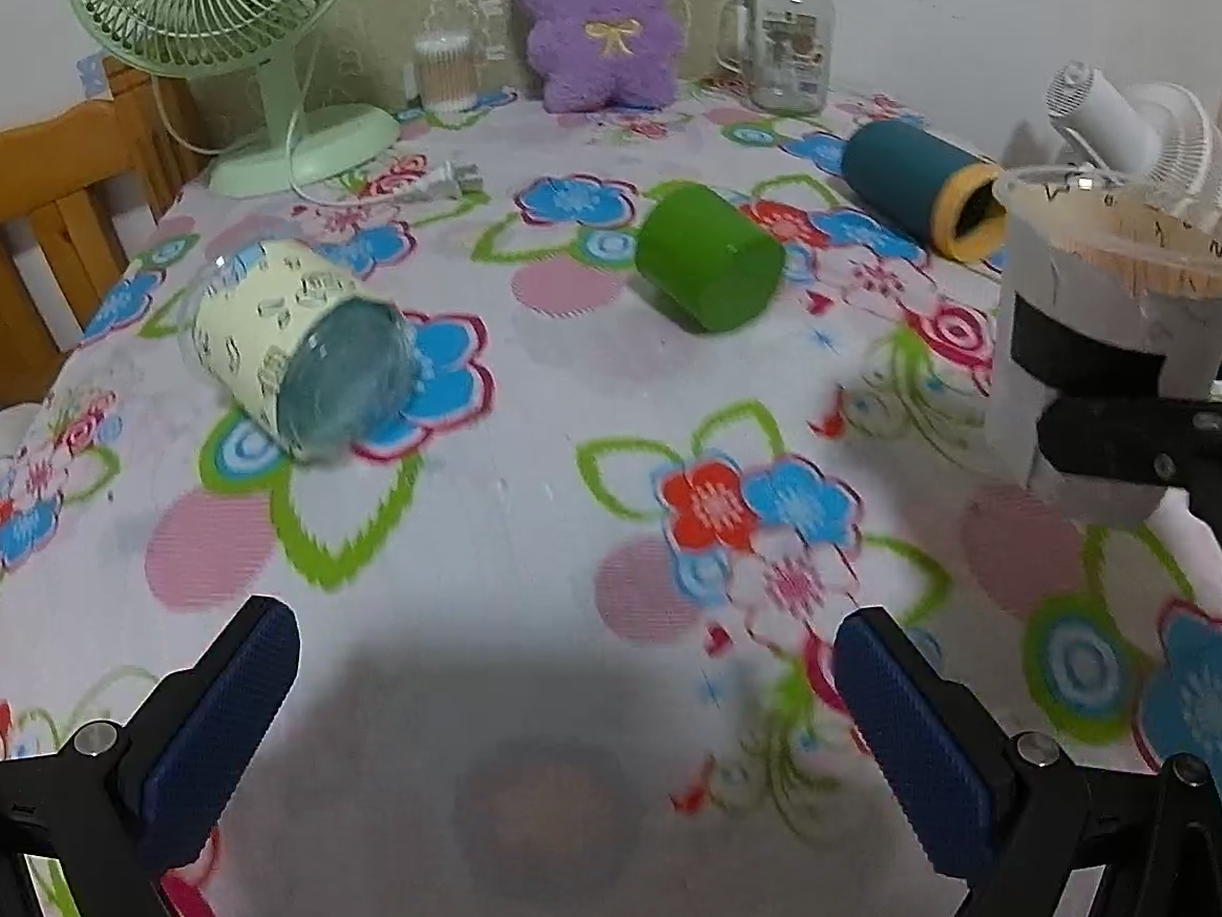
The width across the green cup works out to 6.4 cm.
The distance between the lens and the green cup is 24.8 cm.
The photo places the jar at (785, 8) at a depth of 44.0 cm.
